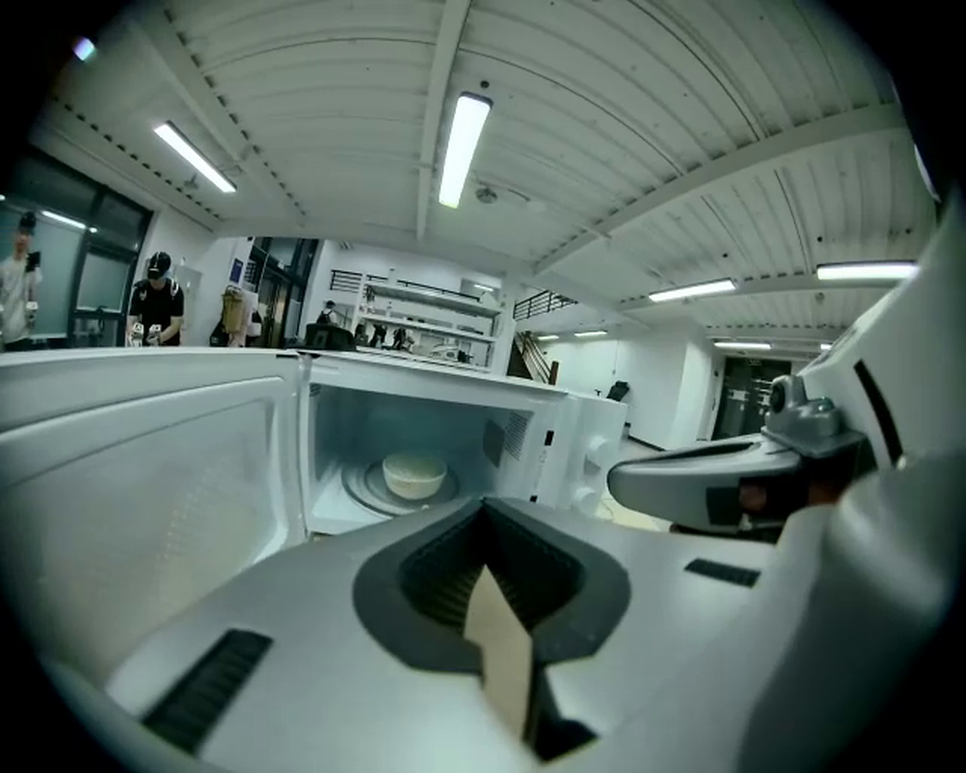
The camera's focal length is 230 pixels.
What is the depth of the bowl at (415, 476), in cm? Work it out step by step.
Physical size ~ 9.2 cm
Edge pixels: (384, 475), (446, 475)
Size in pixels = 446 - 384 = 62 px
Depth = focal length * physical size / size in pixels = 230 * 9.2 / 62 = 34.1 cm
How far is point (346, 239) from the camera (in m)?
2.86
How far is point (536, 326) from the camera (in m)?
5.38
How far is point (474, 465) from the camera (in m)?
0.50
